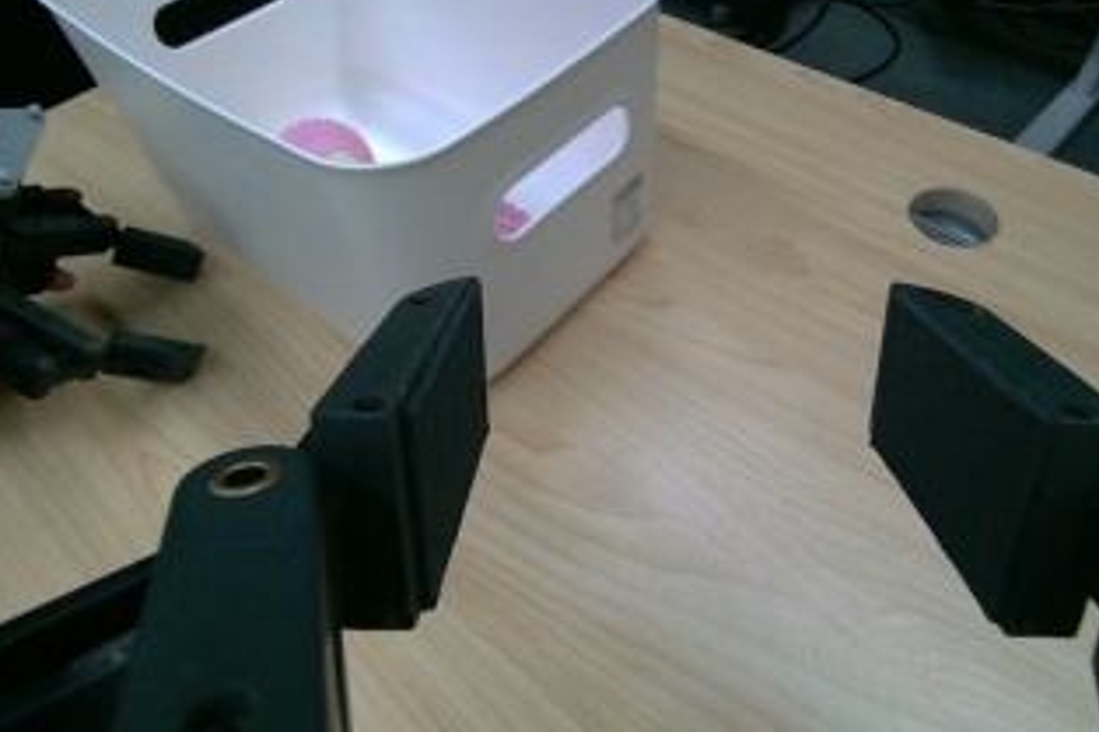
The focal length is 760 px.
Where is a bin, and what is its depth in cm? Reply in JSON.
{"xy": [386, 117], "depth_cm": 50.6}
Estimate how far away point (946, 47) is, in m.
1.712
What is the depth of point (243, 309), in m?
0.406
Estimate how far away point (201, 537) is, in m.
0.060
